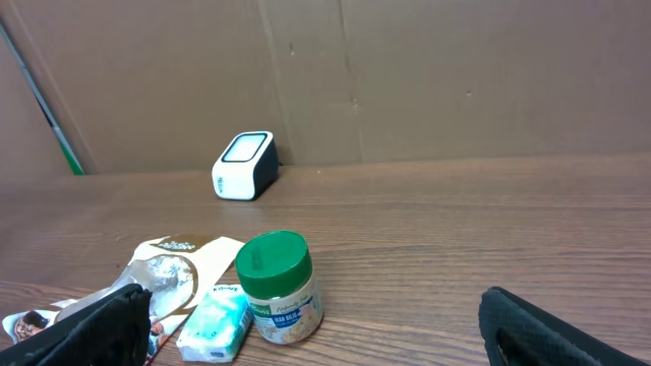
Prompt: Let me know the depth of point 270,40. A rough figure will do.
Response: Approx. 60 centimeters.

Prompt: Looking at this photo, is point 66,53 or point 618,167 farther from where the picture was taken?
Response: Point 66,53.

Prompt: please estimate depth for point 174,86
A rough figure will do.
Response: Approx. 71 centimeters.

